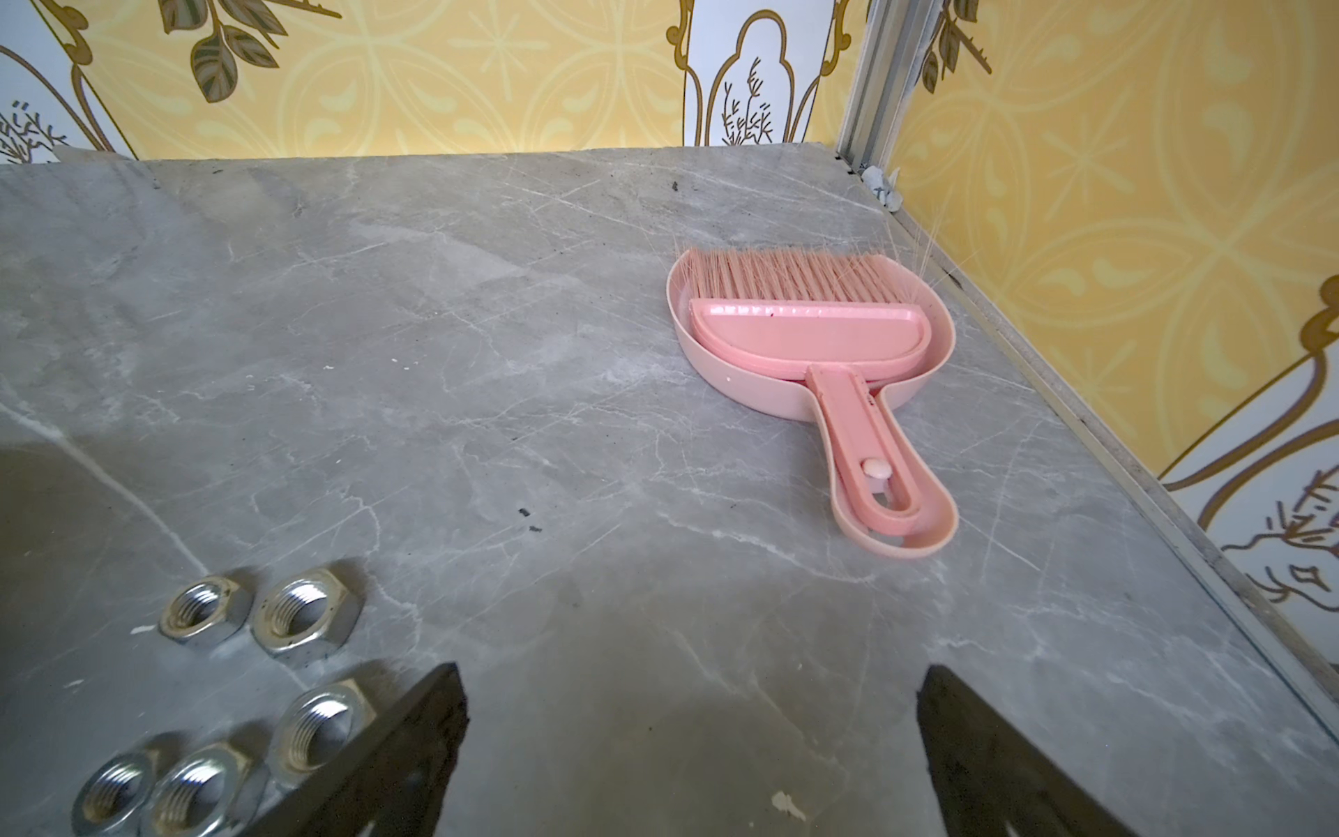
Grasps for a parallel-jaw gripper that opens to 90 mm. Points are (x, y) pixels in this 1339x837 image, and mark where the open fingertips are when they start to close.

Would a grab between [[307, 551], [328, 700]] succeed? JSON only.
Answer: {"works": false, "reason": "blocked"}

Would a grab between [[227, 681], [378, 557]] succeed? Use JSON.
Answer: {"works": true}

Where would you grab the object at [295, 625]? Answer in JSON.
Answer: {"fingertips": [[241, 697], [374, 559]]}

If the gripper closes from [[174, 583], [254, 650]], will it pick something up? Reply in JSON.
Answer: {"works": false, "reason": "blocked"}

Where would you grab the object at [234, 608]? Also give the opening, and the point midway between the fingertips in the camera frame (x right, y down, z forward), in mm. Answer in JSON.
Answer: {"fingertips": [[142, 686], [271, 556]], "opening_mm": 42, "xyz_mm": [-155, 60, 154]}

